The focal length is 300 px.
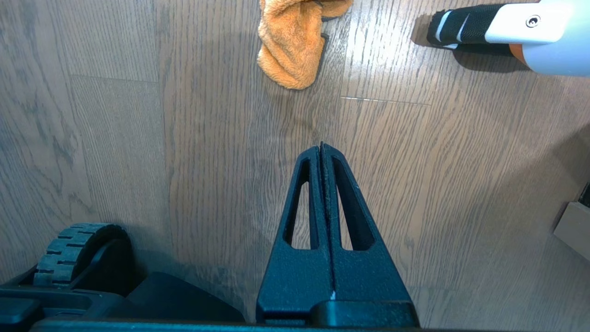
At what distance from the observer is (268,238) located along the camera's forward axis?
0.487 meters

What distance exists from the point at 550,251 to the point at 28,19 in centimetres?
85.2

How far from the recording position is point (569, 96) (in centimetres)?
38.8

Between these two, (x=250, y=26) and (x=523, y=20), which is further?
(x=250, y=26)

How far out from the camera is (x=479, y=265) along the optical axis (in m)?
0.489

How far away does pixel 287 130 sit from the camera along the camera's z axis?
0.421 meters

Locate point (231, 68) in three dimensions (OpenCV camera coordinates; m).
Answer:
(-0.082, -0.131, 0.396)

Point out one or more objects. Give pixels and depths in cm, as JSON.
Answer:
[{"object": "cloth", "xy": [293, 41], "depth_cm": 32.9}]

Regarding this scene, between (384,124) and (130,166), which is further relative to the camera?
(130,166)

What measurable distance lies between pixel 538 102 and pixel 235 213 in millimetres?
466

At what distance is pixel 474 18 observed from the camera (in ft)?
0.929

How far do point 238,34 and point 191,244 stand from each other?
0.341 m

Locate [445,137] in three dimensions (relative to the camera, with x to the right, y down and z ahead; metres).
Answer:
(0.219, -0.042, 0.415)

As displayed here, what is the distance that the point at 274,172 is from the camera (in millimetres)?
445

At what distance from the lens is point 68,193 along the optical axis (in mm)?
479

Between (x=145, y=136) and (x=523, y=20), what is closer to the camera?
(x=523, y=20)

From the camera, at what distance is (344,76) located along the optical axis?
0.392 meters

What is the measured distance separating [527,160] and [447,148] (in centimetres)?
12.3
